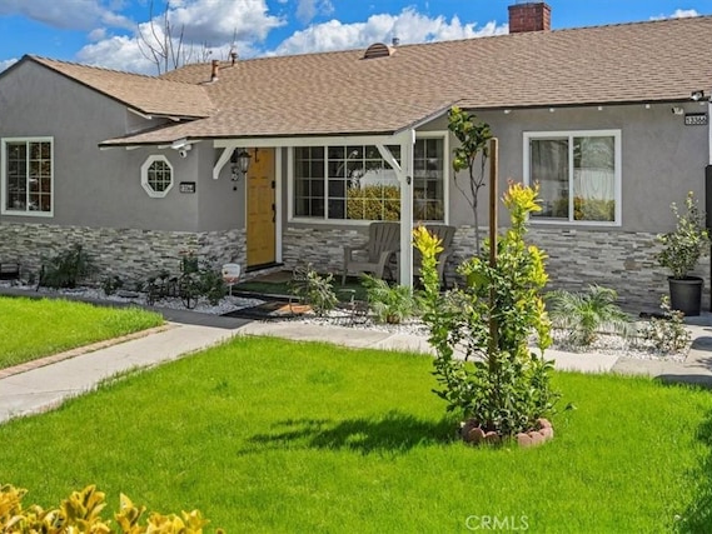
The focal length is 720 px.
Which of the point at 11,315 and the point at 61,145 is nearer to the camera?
the point at 11,315

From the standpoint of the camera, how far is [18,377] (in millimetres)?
7697

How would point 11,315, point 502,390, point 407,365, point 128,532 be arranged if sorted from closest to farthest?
point 128,532, point 502,390, point 407,365, point 11,315

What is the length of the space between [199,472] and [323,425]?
1.27 metres

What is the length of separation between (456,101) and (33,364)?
26.9ft

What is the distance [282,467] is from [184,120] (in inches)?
416

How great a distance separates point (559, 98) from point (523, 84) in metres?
1.23

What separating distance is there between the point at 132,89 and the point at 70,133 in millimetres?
1529

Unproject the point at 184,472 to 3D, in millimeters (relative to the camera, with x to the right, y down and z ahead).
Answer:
(-1220, 1460, 5100)

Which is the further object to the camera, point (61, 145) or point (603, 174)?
point (61, 145)

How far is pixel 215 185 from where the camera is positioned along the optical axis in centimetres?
1350

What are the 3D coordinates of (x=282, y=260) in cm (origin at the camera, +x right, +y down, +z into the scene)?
(-158, -13, 1539)

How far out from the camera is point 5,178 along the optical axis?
607 inches

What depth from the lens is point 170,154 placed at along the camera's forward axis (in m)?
13.2

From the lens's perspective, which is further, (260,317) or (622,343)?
(260,317)

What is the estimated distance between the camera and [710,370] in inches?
306

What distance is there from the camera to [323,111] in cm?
1327

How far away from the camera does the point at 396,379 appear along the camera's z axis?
24.5 ft

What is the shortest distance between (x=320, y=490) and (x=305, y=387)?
2.49 metres

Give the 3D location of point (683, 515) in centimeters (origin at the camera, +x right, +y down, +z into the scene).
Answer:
(196, 149, 433)

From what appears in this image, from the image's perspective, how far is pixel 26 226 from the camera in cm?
1506

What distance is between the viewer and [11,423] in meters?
6.17

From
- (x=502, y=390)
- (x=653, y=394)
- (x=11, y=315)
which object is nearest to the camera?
(x=502, y=390)
